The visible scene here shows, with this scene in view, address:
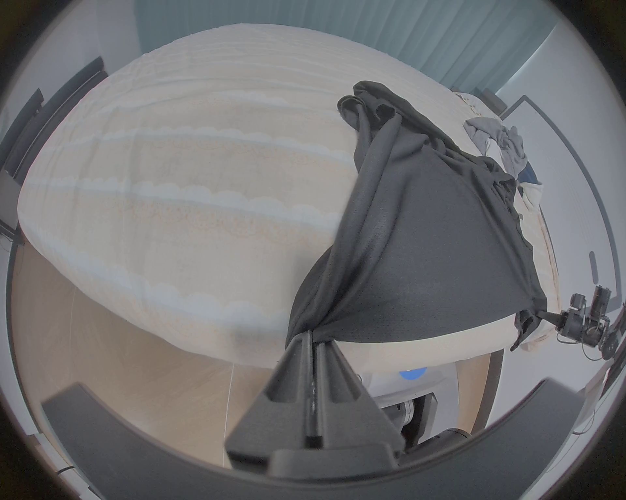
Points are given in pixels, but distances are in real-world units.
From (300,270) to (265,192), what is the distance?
64 millimetres

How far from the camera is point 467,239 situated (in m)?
0.159

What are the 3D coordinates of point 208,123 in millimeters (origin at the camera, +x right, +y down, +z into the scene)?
(-107, -132, 133)

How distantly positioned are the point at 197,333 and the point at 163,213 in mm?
91

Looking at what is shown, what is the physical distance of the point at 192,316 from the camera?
0.093 meters

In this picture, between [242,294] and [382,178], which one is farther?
[382,178]

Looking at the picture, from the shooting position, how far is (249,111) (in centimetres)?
14.7

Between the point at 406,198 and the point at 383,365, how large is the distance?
0.508ft

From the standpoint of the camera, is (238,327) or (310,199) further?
(310,199)

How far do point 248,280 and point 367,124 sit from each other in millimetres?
198

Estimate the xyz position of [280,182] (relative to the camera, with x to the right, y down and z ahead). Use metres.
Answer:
(-0.025, -0.053, 0.127)

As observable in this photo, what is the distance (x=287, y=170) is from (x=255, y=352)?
0.457 ft

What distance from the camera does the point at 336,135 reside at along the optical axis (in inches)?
6.38

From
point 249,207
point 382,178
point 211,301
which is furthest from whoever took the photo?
point 382,178

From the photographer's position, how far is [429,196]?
0.163 m

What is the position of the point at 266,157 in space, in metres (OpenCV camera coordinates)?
(-0.039, -0.080, 0.133)

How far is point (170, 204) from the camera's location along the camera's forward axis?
0.104 meters

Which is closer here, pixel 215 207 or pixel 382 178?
pixel 215 207

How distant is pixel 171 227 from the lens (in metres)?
0.100

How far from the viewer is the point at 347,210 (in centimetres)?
12.1

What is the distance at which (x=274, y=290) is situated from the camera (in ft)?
0.342

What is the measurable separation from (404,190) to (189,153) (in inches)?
8.16

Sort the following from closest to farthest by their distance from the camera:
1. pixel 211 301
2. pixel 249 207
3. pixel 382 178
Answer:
1. pixel 211 301
2. pixel 249 207
3. pixel 382 178
